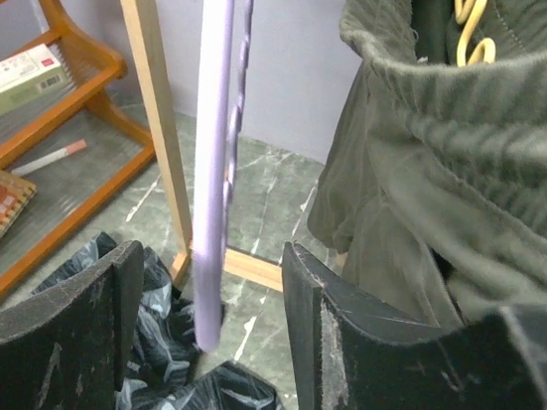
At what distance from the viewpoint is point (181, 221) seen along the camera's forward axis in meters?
0.49

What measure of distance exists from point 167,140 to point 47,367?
32.7 centimetres

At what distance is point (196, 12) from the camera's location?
55.6 centimetres

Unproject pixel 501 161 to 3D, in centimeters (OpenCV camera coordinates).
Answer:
(5.8, -1.1, 11.6)

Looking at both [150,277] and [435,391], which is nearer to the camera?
[435,391]

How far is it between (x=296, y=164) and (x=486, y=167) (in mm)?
568

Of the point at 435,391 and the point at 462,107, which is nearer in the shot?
the point at 435,391

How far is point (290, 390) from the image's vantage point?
507 mm

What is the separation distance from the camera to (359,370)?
0.07 meters

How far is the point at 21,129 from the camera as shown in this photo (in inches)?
19.50

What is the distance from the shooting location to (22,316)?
0.08m

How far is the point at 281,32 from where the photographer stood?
533mm

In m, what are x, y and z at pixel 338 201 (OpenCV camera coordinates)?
(0.067, -0.005, 0.466)

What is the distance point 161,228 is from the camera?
1.983 feet

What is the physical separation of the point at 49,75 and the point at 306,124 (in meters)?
0.36

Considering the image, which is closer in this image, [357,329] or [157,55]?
[357,329]

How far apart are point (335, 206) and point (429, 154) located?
0.31m

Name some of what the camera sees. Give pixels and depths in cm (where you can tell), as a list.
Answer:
- olive shorts [495, 131]: 11.5 cm
- lilac hanger [212, 161]
